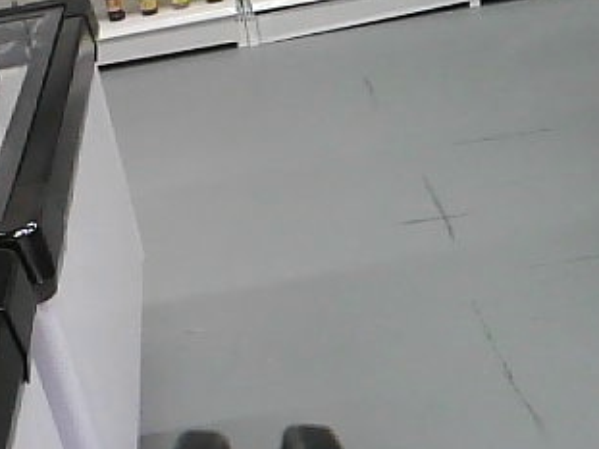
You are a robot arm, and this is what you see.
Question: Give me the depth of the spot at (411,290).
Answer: 2.21 m

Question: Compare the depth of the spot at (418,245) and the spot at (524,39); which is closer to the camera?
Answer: the spot at (418,245)

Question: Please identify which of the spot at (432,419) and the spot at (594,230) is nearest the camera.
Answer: the spot at (432,419)

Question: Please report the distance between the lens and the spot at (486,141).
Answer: 2.81 m

